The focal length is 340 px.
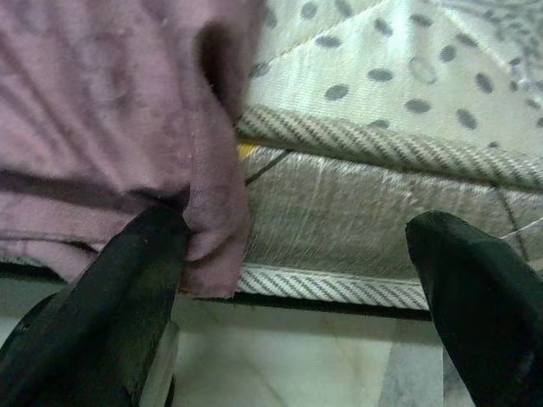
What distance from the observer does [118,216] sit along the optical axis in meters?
0.09

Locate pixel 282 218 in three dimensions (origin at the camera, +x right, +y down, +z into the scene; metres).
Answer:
(0.003, 0.006, 0.114)

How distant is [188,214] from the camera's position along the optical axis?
0.09 metres

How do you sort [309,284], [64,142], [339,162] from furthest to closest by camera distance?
[309,284] → [339,162] → [64,142]

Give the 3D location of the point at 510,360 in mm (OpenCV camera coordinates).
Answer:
(42, 28, 61)

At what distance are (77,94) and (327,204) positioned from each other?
0.07 m

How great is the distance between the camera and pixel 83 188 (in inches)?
3.39

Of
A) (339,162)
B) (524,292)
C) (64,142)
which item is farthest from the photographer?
(339,162)

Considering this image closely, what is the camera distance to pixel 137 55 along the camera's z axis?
8.3 centimetres

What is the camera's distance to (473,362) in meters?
0.07

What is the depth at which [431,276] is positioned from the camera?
90 millimetres

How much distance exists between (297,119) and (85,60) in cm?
5.5

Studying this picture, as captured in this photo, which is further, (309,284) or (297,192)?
(309,284)

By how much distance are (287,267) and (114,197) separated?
0.07 meters

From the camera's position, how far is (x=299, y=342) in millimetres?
508

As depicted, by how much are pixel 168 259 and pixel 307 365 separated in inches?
19.05

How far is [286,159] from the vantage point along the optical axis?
0.10m

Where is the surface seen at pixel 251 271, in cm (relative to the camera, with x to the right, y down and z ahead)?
(-0.8, 2.7, 13.1)

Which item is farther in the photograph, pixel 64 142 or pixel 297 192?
pixel 297 192

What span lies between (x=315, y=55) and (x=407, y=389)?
1.833 feet

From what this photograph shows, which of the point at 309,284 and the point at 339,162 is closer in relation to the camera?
the point at 339,162

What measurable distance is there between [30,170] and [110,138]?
0.02 m

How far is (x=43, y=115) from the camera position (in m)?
0.08
